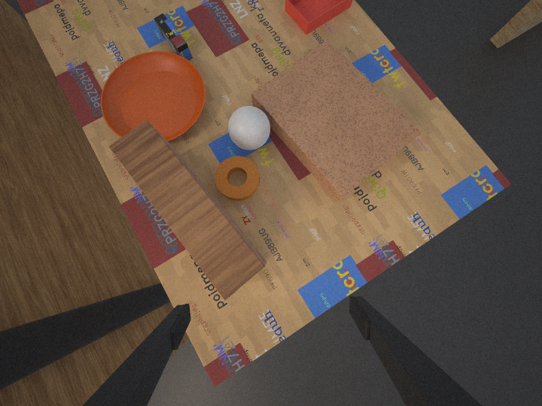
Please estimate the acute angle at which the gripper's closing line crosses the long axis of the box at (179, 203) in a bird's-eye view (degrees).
53
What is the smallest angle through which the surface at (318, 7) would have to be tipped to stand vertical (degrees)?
90
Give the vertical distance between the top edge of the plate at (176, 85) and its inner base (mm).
21
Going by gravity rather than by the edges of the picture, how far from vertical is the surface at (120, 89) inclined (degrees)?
52
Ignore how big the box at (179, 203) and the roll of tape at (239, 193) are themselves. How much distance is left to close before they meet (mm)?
13
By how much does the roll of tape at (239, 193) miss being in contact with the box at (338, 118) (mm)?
66
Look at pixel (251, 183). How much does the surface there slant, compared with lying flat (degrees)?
1
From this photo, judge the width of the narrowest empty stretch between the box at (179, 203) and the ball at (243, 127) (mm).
79
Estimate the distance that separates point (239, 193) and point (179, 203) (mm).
114
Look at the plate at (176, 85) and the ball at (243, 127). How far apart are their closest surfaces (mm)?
56
